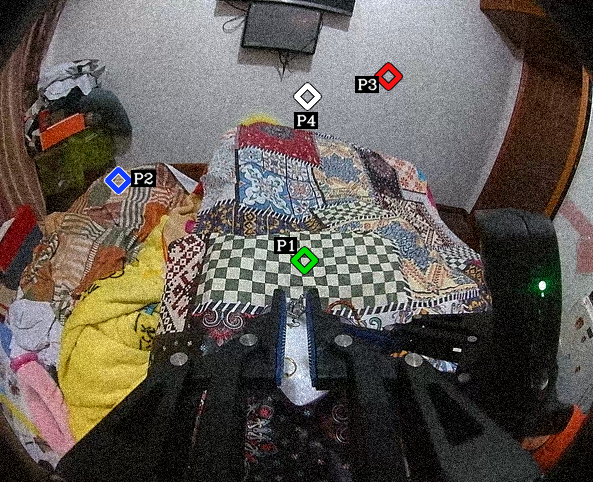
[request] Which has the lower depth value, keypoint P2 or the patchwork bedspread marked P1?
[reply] Going with the patchwork bedspread marked P1.
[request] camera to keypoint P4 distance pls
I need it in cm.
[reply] About 115.5 cm from the camera.
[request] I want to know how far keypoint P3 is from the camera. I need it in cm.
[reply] 108.4 cm, roughly.
